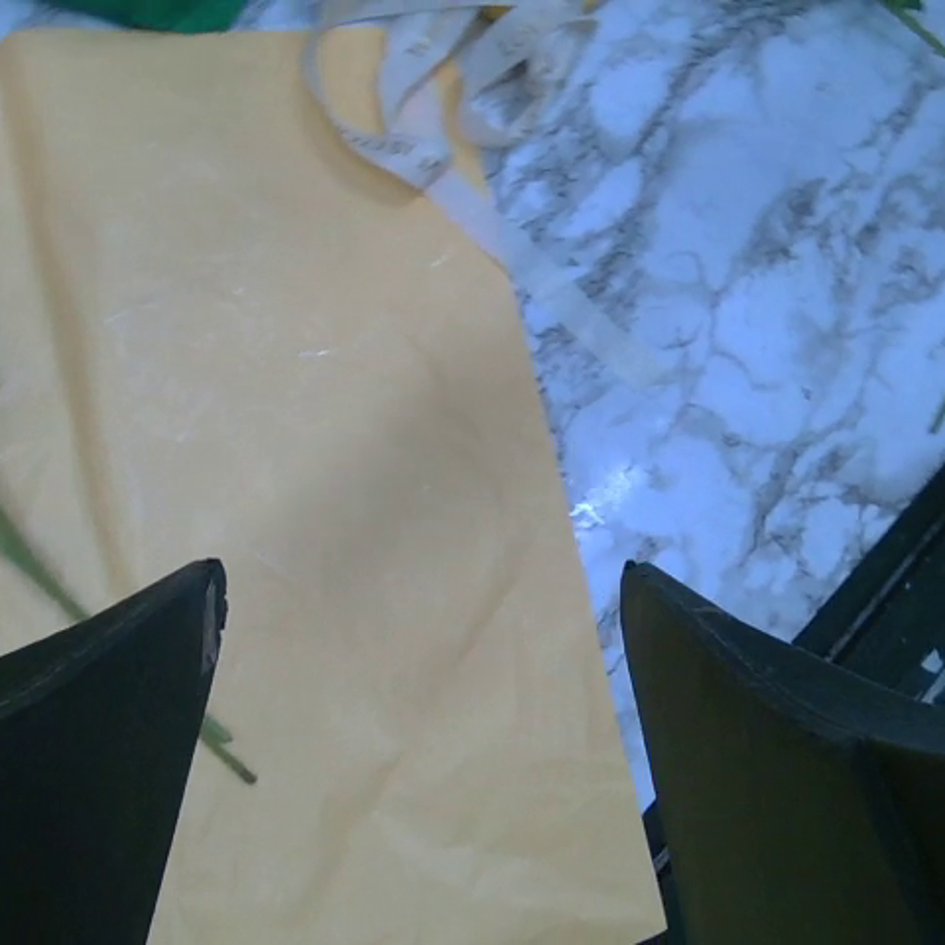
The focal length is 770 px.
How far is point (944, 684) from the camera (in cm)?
51.9
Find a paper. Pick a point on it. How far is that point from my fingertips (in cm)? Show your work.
Where the fingertips would meet: at (419, 579), depth ≈ 14.9 cm
Paper: at (247, 359), depth ≈ 40.8 cm
Forward = object depth − fingertip depth = 40.8 − 14.9 = 25.9 cm
Right of the fingertips ≈ -10.2 cm
Down from the fingertips ≈ -8.4 cm
Straight-line distance = √(forward² + right² + down²) = √(25.9² + (-10.2)² + (-8.4)²) = 29.1 cm
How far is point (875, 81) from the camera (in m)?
0.548
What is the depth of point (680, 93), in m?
0.501
